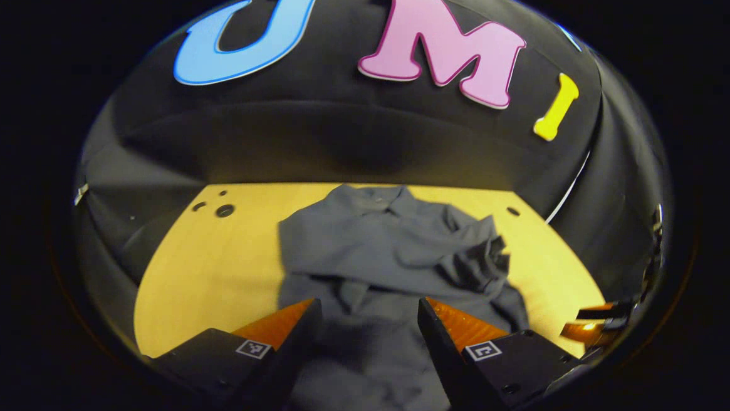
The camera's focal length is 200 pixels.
Query: What's the distance from my viewpoint to the spot at pixel (265,140)?
(A) 59 cm
(B) 39 cm
(C) 91 cm
(D) 25 cm
Result: (B)
Query: how far away is the spot at pixel (365,173) from the camera in this shot
(A) 51 cm
(B) 87 cm
Result: (A)
Query: Which of the spot at pixel (230,196) and the spot at pixel (251,91) is the camera farther from?
(A) the spot at pixel (251,91)
(B) the spot at pixel (230,196)
Result: (B)
Query: In this picture, how far from the camera is the spot at pixel (439,143)?
(A) 44 cm
(B) 6 cm
(C) 23 cm
(D) 12 cm
Result: (A)
